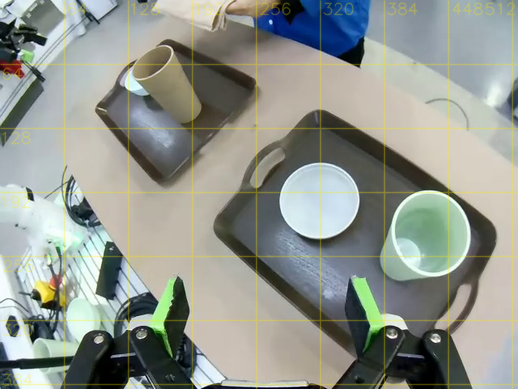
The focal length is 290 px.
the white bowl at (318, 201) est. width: 4.5 in.
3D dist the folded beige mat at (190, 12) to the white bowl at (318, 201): 18.2 in.
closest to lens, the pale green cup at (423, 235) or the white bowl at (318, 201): The pale green cup.
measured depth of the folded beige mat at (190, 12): 20.2 in.
